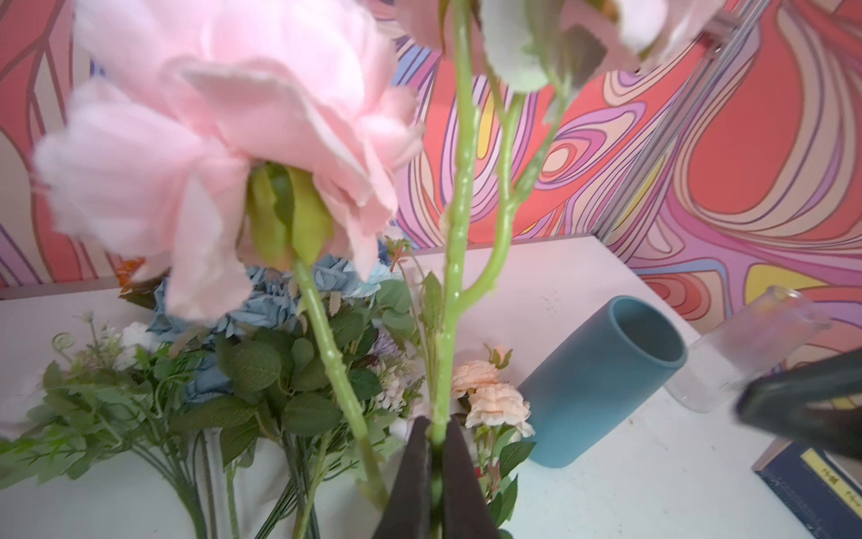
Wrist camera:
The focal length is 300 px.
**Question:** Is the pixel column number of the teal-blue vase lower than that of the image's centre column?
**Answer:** No

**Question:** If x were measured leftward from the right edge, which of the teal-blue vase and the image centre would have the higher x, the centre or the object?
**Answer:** The centre

